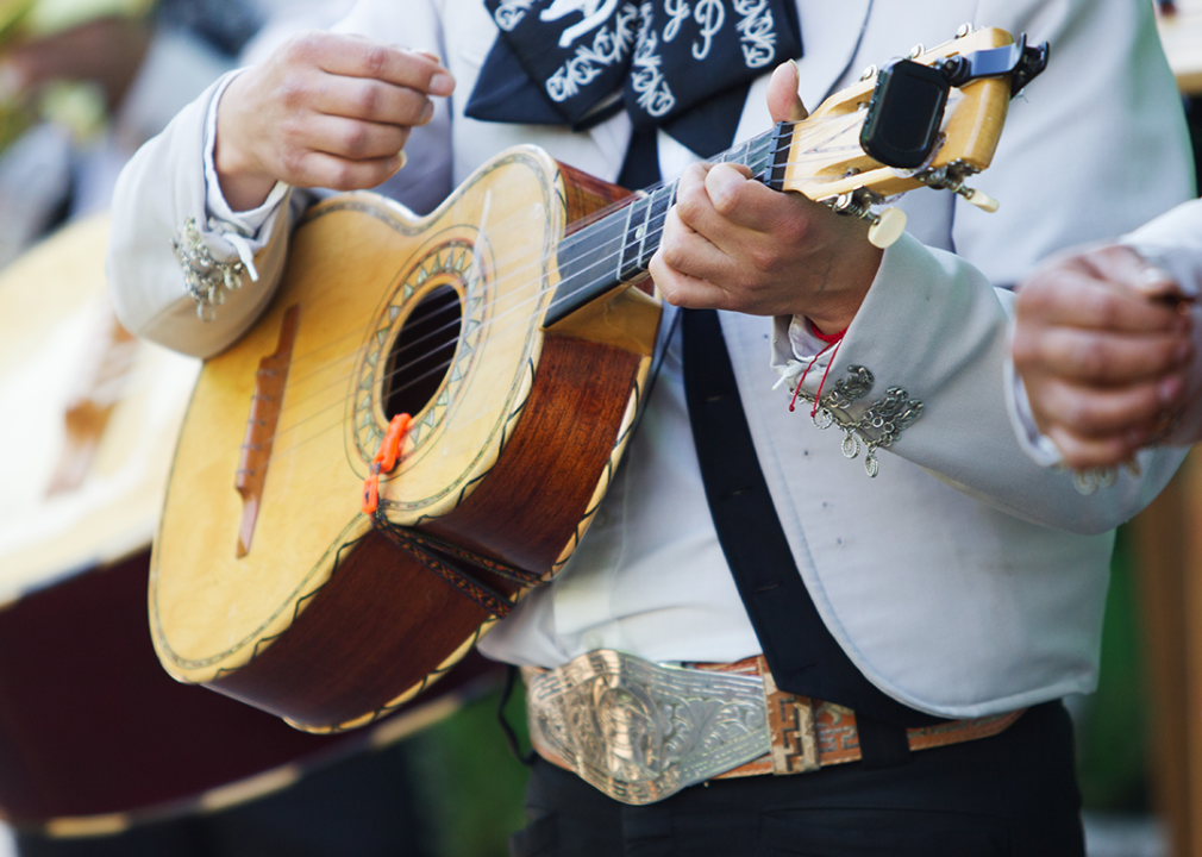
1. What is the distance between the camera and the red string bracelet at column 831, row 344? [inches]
37.0 in
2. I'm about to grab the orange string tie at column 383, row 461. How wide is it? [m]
0.017 m
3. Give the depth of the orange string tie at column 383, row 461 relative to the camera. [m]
1.116 m
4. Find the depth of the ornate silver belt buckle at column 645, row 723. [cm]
107.3 cm
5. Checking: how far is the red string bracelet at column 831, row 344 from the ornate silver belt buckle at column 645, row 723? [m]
0.315 m
